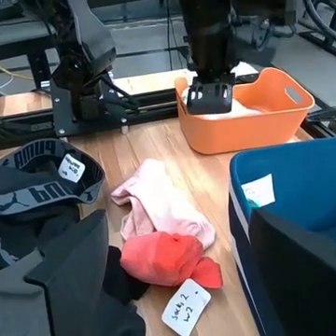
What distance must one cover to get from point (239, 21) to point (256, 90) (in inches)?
10.42

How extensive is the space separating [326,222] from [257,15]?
26.2 centimetres

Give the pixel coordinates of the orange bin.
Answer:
(272, 111)

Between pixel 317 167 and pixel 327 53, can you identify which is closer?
pixel 317 167

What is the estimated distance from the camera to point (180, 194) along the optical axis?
16.98 inches

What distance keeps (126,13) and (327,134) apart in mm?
3466

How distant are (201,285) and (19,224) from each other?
0.642ft

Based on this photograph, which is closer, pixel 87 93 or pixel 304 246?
pixel 304 246

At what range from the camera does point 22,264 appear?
0.065 m

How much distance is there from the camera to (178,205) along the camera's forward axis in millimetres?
404

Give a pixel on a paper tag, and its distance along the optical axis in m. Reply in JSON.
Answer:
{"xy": [186, 306], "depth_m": 0.309}

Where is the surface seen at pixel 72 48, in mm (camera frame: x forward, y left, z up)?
(442, 143, 177)

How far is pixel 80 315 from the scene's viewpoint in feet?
0.246

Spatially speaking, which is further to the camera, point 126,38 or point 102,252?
point 126,38

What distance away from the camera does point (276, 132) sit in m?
0.497

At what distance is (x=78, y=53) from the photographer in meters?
0.443

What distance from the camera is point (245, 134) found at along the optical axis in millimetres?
483

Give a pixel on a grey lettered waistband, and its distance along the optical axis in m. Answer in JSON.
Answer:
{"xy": [10, 219], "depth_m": 0.284}

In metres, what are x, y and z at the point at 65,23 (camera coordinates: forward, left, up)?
(0.429, 0.148, 0.209)

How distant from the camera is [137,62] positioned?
2.808 meters
